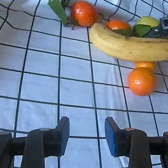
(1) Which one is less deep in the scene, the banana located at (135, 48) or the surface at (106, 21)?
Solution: The banana located at (135, 48) is closer.
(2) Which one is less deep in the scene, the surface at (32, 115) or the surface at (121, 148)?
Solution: The surface at (121, 148) is closer.
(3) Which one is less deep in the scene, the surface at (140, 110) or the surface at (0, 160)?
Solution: The surface at (0, 160) is closer.
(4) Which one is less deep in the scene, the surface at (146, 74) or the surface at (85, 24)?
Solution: The surface at (146, 74) is closer.
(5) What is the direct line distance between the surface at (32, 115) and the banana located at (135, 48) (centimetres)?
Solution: Estimated: 16.4 cm.
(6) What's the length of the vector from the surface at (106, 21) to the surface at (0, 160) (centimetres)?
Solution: Best guess: 31.7 cm.
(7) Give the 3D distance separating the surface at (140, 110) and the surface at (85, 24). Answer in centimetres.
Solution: The distance is about 16.0 cm.
